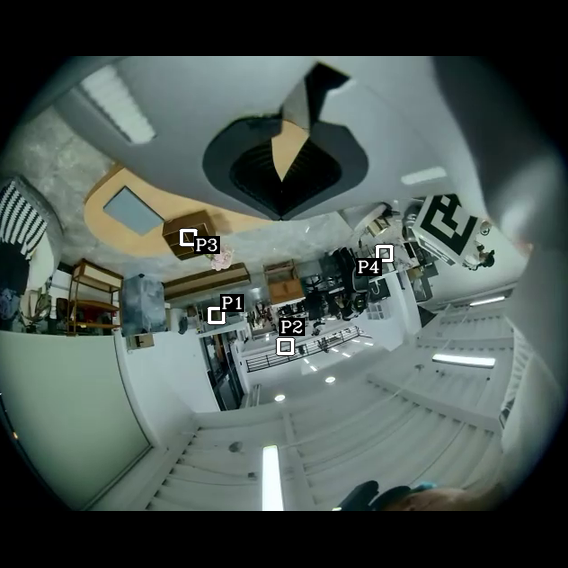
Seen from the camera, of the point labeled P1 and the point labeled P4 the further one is the point labeled P1.
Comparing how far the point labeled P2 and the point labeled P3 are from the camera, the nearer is the point labeled P3.
